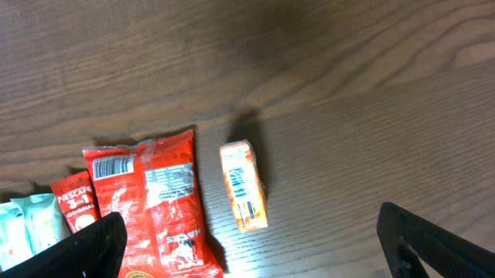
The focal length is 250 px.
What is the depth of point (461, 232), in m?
0.251
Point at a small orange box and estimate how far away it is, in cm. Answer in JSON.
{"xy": [241, 177], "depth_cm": 20.7}
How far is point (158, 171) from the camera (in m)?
0.232
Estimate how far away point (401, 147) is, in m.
0.252
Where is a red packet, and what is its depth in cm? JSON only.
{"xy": [73, 190], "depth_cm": 24.9}
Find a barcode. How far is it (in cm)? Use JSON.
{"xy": [110, 166], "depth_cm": 23.7}
